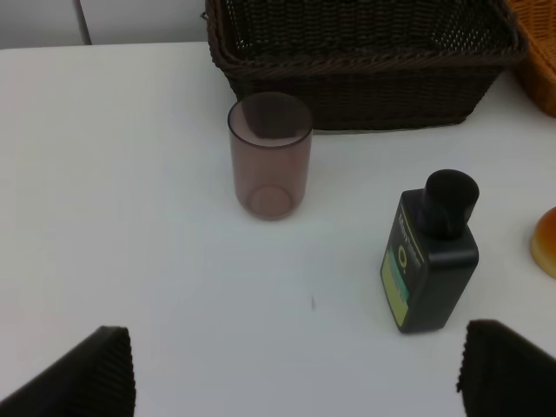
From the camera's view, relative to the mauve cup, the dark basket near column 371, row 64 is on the right.
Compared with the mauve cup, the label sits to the right in the photo.
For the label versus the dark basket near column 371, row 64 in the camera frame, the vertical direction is down.
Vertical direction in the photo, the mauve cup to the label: down.
